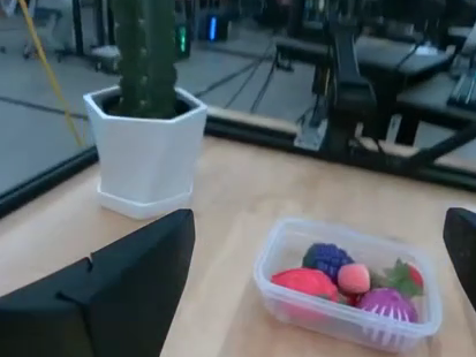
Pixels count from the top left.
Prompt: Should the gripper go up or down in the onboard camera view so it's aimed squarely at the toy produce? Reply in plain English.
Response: Head down to aim at the toy produce.

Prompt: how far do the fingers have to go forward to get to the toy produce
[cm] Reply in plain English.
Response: Looks like 20 cm.

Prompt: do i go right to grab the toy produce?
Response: Yep.

